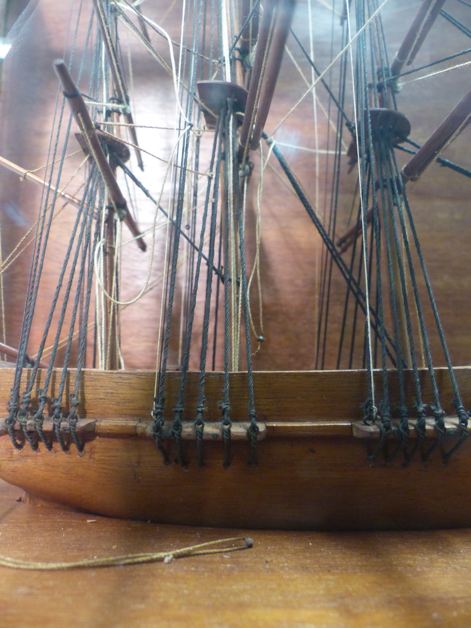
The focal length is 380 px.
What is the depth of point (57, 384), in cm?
18.8
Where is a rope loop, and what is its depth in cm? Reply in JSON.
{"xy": [159, 428], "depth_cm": 16.9}
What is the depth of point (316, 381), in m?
0.177
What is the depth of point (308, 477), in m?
0.178
